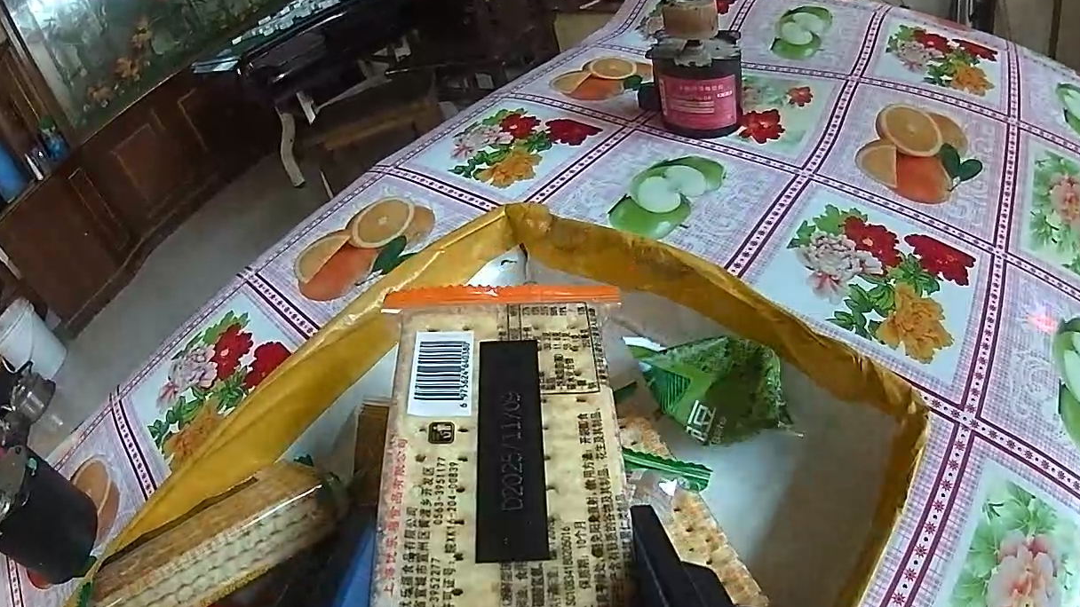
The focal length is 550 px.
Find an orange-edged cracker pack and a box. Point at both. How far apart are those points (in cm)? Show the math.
Orange-edged cracker pack: pixel (503, 512), depth ~ 10.8 cm
Box: pixel (893, 397), depth ~ 13.5 cm
Difference across the image ~ 11.9 cm
Depth difference = 13.5 - 10.8 = 2.7 cm
Distance = sqrt(difference across the image**2 + depth difference**2) = sqrt(11.9**2 + 2.7**2) = 12.2 cm
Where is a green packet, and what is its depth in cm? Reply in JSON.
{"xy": [716, 397], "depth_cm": 16.9}
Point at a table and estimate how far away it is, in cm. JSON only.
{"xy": [911, 148], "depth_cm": 24.1}
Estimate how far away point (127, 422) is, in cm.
26.4
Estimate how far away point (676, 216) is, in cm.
26.3
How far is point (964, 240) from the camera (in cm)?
20.1
